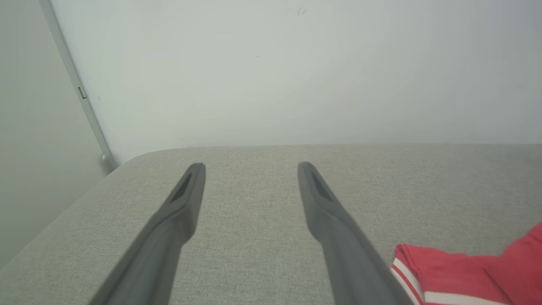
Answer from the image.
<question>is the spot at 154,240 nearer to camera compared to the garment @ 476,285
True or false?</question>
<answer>true</answer>
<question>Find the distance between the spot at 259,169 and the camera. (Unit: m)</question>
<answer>That's 0.404 m.</answer>
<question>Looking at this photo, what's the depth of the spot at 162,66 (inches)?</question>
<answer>The spot at 162,66 sits about 25.2 in away.</answer>
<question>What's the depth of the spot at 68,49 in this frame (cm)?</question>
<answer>Close to 63.3 cm.</answer>
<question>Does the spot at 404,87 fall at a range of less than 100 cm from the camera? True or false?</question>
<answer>true</answer>
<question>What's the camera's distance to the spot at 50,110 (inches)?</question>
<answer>I'd estimate 23.2 in.</answer>
